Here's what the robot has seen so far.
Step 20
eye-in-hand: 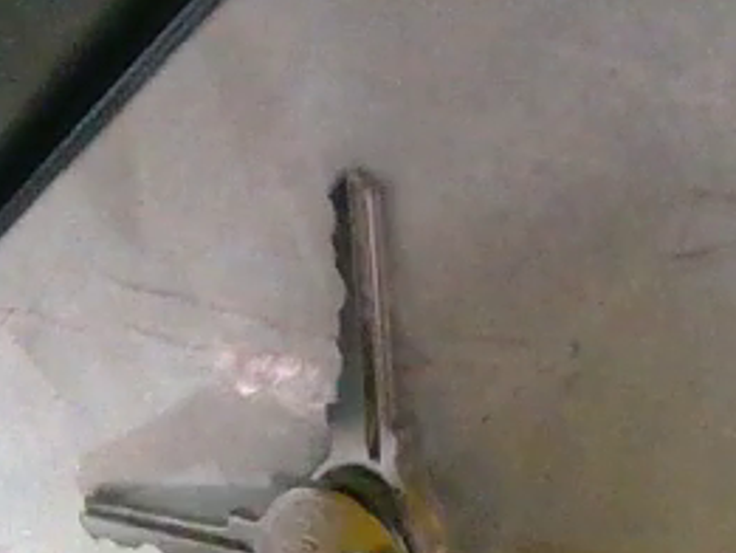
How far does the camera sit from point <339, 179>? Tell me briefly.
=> About 0.092 m.
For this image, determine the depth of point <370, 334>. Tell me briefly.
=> It's about 0.095 m away.
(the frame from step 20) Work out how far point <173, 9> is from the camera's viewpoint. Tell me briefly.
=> Close to 0.094 m.
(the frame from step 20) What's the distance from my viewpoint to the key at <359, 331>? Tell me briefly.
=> The camera is 0.096 m from the key at <359, 331>.
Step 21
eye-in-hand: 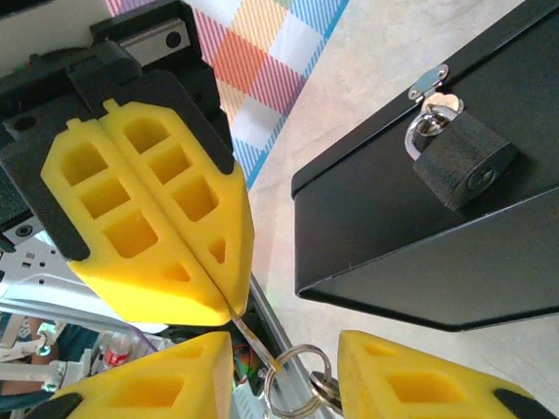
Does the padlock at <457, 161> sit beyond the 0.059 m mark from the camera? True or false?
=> true
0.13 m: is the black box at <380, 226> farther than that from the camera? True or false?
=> true
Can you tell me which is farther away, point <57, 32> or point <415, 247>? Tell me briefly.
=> Point <415, 247> is more distant.
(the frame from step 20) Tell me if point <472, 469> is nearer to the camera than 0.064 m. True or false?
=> false
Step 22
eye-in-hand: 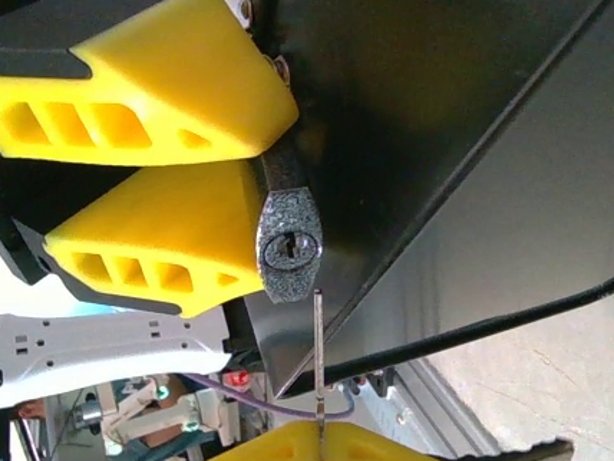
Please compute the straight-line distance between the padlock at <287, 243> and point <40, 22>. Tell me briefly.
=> It comes to 0.065 m.
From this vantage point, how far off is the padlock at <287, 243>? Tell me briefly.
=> Around 0.109 m.
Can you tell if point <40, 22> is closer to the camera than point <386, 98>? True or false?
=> false
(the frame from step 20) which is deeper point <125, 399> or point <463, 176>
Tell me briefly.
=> Point <125, 399> is deeper.
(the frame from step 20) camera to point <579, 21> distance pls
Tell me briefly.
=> Roughly 0.080 m.
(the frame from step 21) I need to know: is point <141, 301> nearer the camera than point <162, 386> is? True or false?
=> false
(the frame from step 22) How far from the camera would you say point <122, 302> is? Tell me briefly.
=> Around 0.151 m.
